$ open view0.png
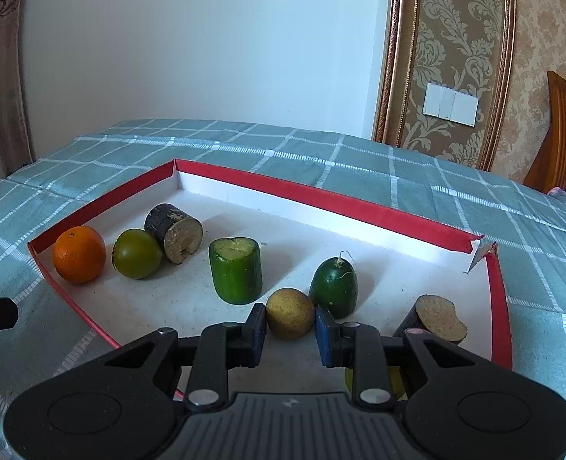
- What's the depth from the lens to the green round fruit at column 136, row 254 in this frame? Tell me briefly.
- Somewhere near 0.173 m.
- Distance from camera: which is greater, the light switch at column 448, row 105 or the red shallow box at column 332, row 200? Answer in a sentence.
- The light switch is farther.
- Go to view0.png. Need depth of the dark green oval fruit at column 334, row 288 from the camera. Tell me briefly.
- Close to 0.159 m.
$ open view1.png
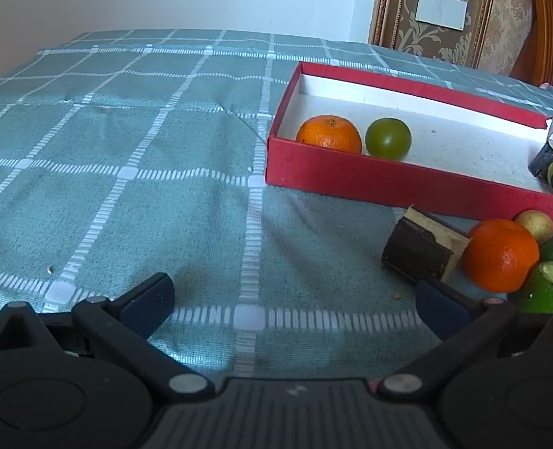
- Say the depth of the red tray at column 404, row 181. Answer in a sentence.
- The red tray at column 404, row 181 sits about 0.208 m away.
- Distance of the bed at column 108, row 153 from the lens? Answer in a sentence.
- The bed at column 108, row 153 sits about 0.241 m away.
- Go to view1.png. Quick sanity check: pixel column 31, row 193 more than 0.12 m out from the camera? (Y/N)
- Y
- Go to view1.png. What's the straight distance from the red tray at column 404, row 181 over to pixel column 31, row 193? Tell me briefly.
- Estimated: 0.235 m.
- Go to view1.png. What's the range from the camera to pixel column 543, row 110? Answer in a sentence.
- The depth is 0.480 m.
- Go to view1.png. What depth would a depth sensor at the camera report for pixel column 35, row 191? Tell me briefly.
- About 0.200 m.
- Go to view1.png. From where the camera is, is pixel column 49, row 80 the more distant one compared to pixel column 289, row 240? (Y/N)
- Y
